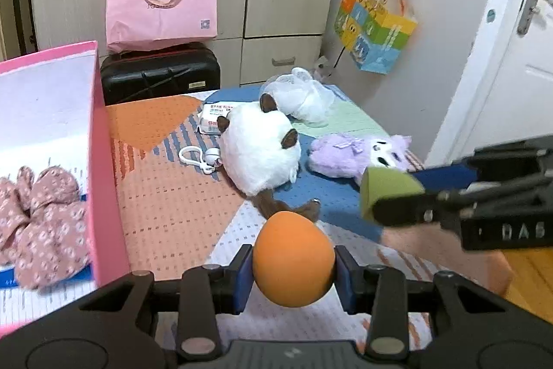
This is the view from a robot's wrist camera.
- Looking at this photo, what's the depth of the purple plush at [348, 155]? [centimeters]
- About 30.6 centimeters from the camera.
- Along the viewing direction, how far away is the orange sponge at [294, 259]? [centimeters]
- Roughly 12.7 centimeters.
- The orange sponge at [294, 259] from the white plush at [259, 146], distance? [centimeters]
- Approximately 15.0 centimeters.
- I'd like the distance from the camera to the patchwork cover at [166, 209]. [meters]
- It's roughly 0.263 meters from the lens.
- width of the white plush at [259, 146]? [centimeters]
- Somewhere near 7.1 centimeters.
